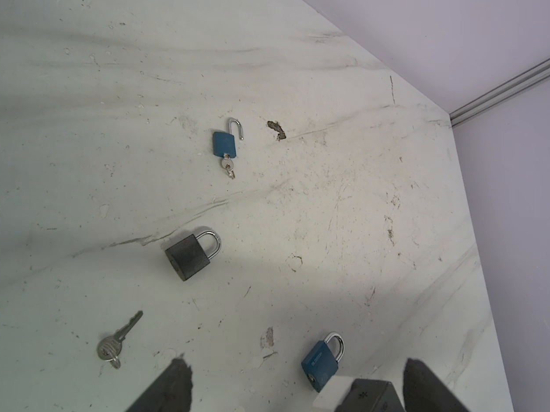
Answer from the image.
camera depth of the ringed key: 23.0 cm
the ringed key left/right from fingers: left by 14.6 cm
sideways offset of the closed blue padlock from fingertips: right by 2.4 cm
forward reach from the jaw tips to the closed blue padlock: 16.1 cm
